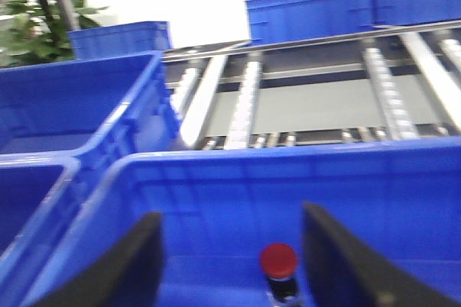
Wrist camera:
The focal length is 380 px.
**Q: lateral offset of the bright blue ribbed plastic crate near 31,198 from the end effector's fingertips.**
0.249 meters left

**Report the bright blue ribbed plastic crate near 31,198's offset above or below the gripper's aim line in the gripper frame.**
0.176 meters down

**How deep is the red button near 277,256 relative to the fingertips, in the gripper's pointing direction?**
About 0.215 meters

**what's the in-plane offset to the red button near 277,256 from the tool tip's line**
0.050 meters right, 0.179 meters down

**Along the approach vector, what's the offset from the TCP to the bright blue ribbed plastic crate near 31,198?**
About 0.322 meters

